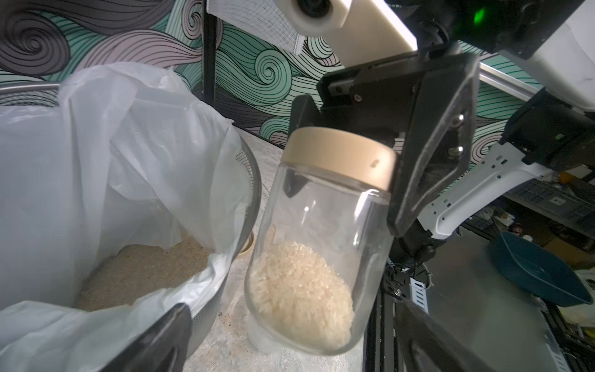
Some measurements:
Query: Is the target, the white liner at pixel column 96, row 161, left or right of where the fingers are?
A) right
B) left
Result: B
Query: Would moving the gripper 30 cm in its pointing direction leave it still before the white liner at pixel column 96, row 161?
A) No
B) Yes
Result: A
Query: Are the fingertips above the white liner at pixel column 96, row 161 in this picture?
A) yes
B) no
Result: B
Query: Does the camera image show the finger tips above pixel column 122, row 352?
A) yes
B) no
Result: A
